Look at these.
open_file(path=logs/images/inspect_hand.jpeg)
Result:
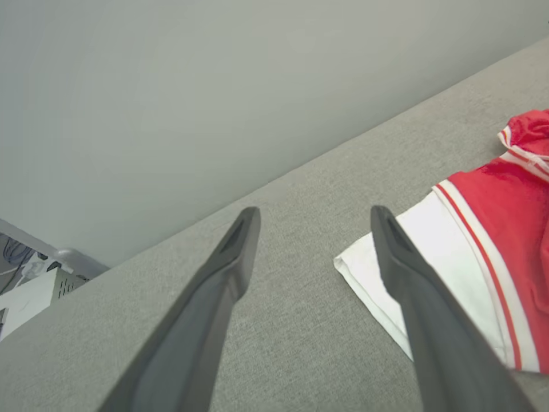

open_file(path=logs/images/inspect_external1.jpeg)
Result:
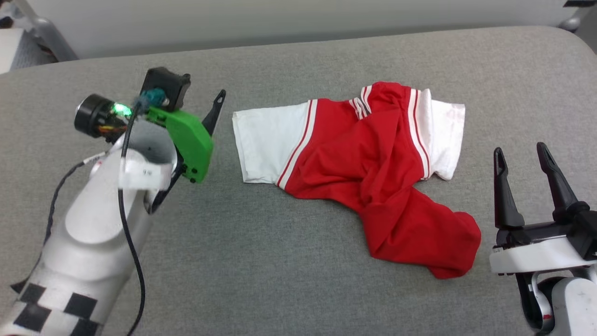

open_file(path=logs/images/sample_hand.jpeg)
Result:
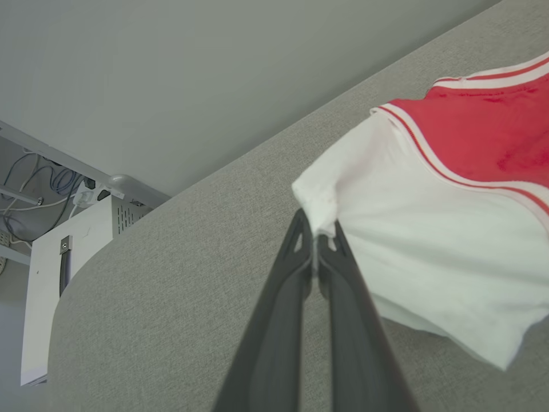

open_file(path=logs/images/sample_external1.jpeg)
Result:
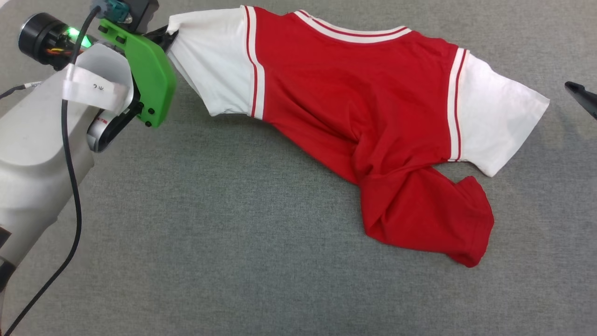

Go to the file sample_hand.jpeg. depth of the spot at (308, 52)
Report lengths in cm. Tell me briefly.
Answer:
Approximately 42.8 cm.
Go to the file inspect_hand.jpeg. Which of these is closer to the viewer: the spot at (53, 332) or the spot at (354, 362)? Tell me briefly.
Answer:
The spot at (354, 362) is closest.
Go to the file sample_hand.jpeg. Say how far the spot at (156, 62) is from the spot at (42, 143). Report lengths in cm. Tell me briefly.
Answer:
About 23.5 cm.
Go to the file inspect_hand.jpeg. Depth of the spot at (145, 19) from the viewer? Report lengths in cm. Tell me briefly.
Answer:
Somewhere near 35.4 cm.
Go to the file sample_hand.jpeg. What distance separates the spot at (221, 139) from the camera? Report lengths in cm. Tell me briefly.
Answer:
Maybe 54.5 cm.
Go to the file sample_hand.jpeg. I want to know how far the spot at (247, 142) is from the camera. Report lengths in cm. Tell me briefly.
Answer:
About 56.5 cm from the camera.
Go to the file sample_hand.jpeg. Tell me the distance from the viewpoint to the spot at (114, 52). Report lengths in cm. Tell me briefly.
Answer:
It's roughly 36.7 cm from the lens.
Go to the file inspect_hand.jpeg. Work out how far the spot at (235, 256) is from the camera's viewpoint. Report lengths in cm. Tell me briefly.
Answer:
8.1 cm from the camera.
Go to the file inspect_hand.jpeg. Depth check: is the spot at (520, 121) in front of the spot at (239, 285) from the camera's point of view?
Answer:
No
